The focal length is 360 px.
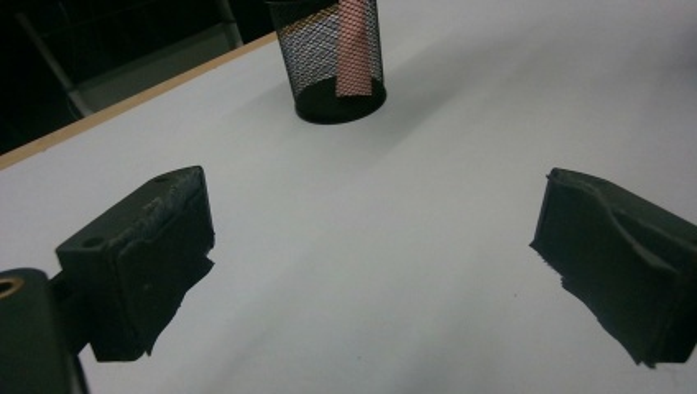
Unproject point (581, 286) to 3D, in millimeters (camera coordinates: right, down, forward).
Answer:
(52, 20, 80)

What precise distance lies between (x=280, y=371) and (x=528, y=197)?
159mm

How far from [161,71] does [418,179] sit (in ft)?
5.668

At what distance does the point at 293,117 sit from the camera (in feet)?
1.046

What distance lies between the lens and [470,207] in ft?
0.666

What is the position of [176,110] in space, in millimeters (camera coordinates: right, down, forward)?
(-179, -91, 371)

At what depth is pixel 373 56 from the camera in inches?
11.22

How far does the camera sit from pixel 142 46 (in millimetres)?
1556

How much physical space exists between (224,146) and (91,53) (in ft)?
5.136

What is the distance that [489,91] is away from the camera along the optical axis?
0.302m

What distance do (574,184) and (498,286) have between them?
0.096 metres

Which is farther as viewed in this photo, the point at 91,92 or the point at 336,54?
the point at 91,92

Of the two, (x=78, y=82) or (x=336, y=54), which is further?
(x=78, y=82)

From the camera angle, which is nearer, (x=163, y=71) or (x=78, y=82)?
(x=78, y=82)

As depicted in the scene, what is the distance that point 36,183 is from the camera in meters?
0.301

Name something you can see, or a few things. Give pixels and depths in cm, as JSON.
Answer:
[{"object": "cup", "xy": [329, 63], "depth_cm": 27.1}]

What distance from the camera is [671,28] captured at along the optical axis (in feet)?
1.108

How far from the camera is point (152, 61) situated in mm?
1561
